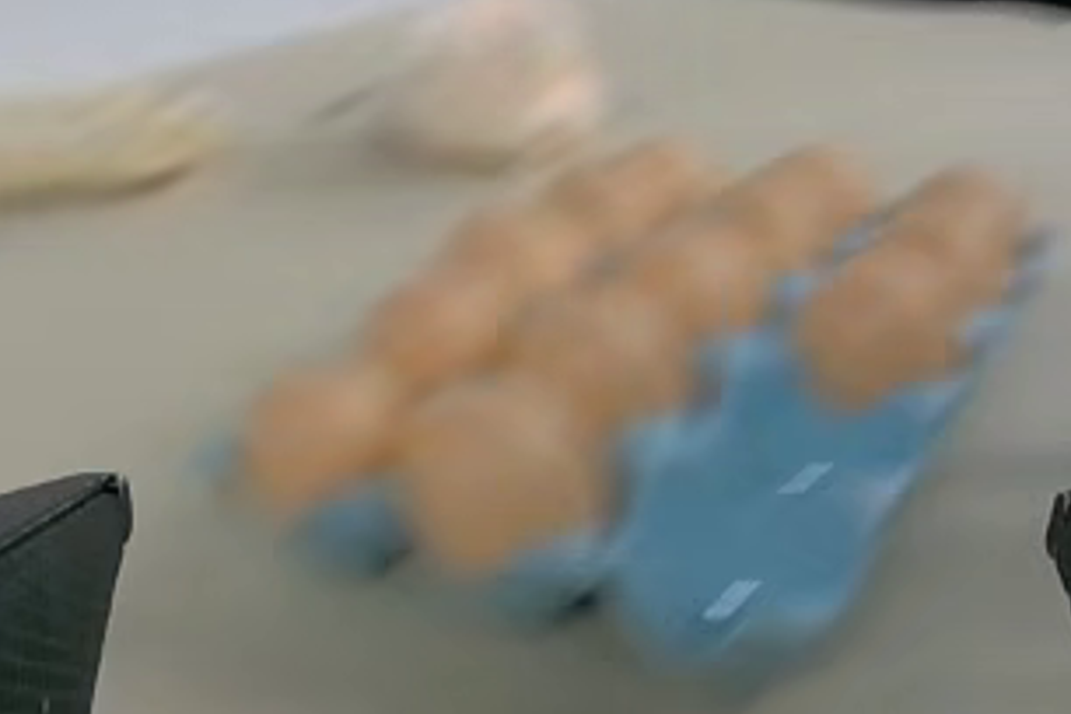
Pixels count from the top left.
<question>The egg at x=502, y=474: how wide, in m?</question>
<answer>Approximately 0.036 m.</answer>
